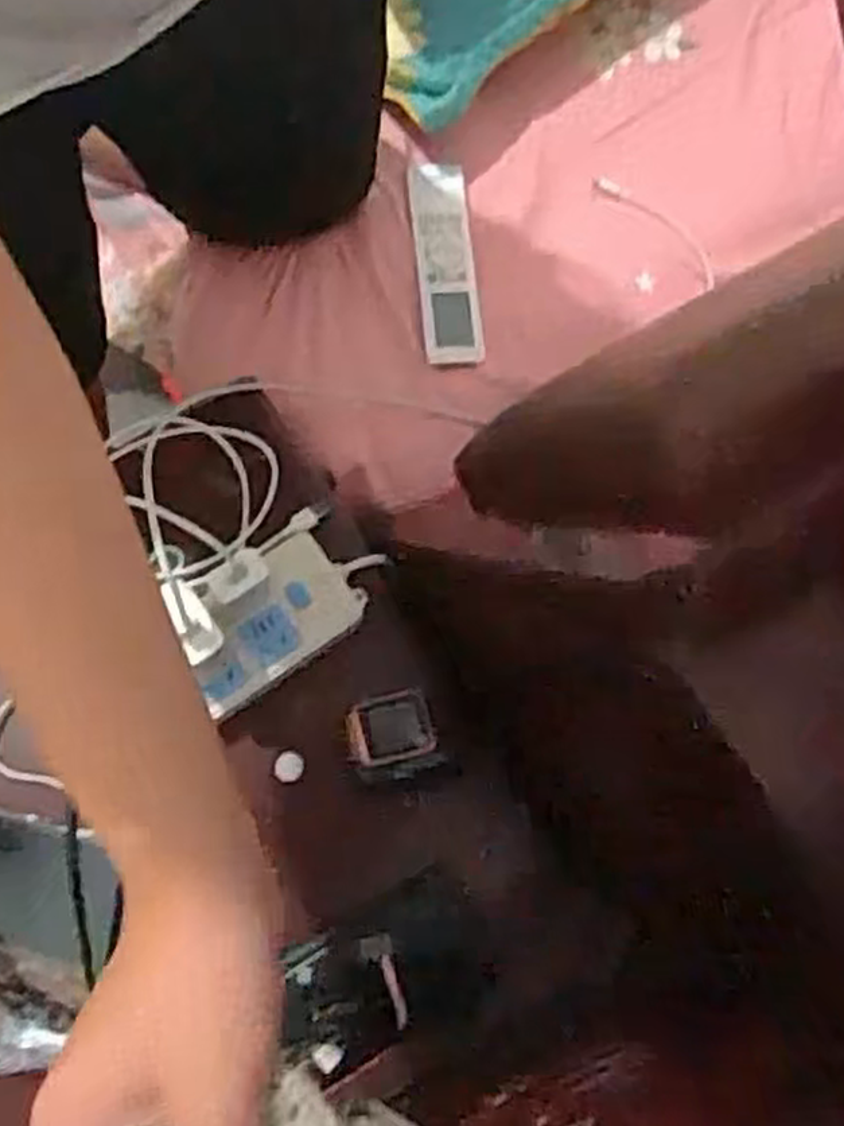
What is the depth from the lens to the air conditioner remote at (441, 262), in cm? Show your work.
Edge pixels: (434, 162), (456, 368)
Real size across the view ≈ 17.7 cm
Size in the image = √((456 − 434)² + (368 − 162)²) = 207 px
Focal length ≈ 1020 px
Distance from the camera = focal length × real size / size in the image = 1020 × 17.7 / 207 = 87.2 cm
